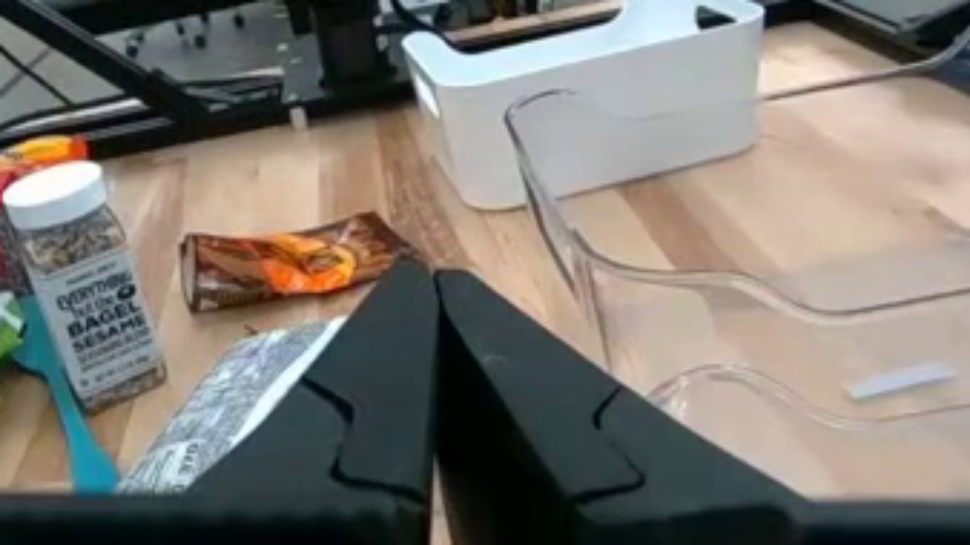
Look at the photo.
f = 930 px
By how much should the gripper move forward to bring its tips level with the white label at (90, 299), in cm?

Roughly 27.6 centimeters ahead of the tips.

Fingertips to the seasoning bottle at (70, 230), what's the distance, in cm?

About 32.6 centimeters straight-line.

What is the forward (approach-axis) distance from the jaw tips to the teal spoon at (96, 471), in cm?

It's 22.2 centimeters.

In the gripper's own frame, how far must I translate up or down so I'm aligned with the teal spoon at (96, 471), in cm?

Shift 20.9 centimeters down.

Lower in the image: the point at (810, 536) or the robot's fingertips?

In the image, the point at (810, 536) appears lower than the robot's fingertips.

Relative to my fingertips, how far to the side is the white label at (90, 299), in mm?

129 millimeters to the left, roughly.

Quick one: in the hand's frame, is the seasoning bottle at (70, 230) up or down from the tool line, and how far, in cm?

It's 12.1 centimeters down in the gripper's frame.

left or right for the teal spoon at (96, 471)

Confirmed: left.

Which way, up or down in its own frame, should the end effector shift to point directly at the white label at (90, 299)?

It's down.

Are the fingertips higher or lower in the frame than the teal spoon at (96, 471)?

In the frame, the fingertips appear higher than the teal spoon at (96, 471).

